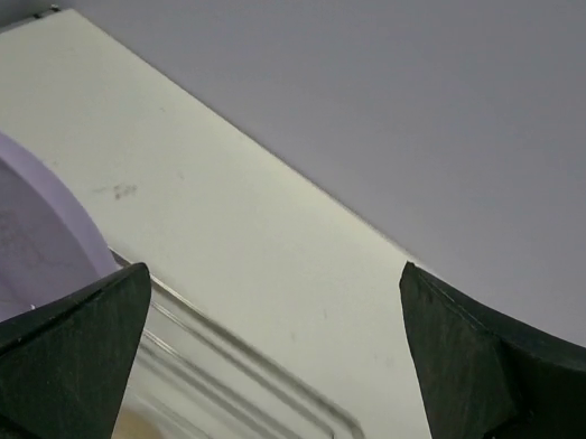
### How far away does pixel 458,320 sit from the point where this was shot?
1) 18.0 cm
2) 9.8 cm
2)

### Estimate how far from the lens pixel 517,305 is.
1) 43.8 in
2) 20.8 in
2)

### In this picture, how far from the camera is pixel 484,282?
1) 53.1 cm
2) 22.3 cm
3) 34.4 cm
1)

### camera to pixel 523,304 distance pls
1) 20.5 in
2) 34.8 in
1)

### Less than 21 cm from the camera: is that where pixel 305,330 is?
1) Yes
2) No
2)

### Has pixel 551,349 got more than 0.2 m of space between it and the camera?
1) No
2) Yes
1)

